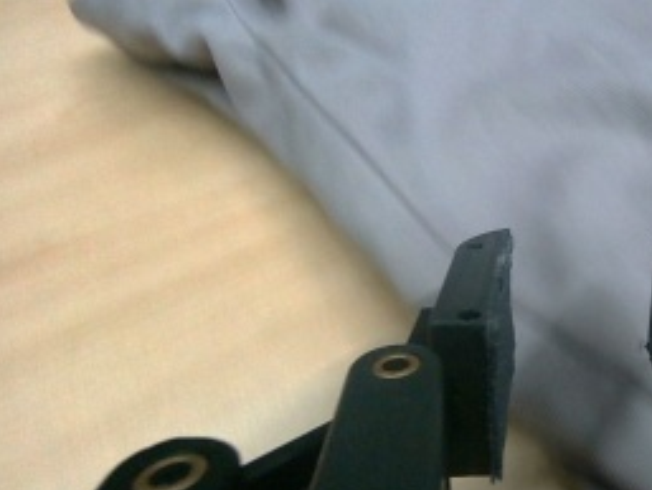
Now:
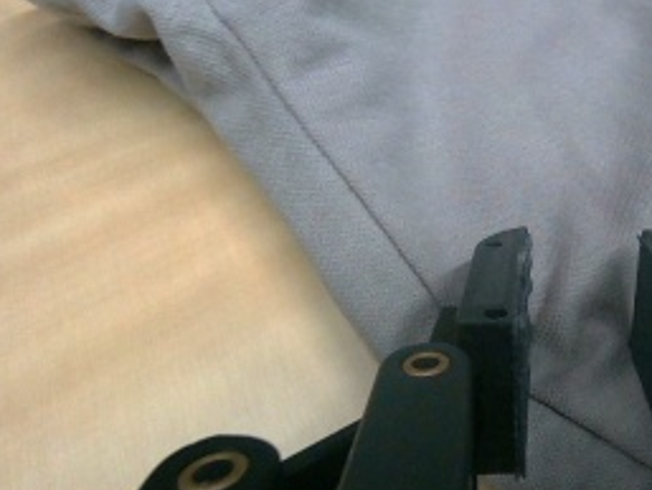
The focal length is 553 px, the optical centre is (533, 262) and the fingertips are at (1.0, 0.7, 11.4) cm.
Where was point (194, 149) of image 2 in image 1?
[233, 161]
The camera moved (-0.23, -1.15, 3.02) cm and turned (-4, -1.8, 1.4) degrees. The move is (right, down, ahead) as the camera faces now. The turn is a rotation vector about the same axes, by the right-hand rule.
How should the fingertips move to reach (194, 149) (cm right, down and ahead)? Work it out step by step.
In image 1: (233, 161)
Lens distortion: small
With the camera's turn undone = (233, 161) rotated by (4, 1.8, -1.4) degrees = (248, 130)
Shift in x = 248 - 194 = 54 px
Pixels from centre = 248 - 533 = -285 px
Depth = (focal length × move right - pixels from centre × move ahead) / shift = (553 × (-0.23) - (-285) × 3.02) / 54 = (-127.19 - (-860.7)) / 54 = 733.51 / 54 = 13.6 cm
Right of the camera = (x - centre x) × depth / focal length = (194 - 533) × 13.6 / 553 = -8.3 cm
Down from the camera = (y - centre y) × depth / focal length = (149 - 262) × 13.6 / 553 = -2.8 cm
Offset = (right, down, depth) - fingertips = (-8.3, -2.8, 13.6) - (1.0, 0.7, 11.4) = (-9.3, -3.5, 2.2) cm
If I closed now, would that point be between the fingertips? no
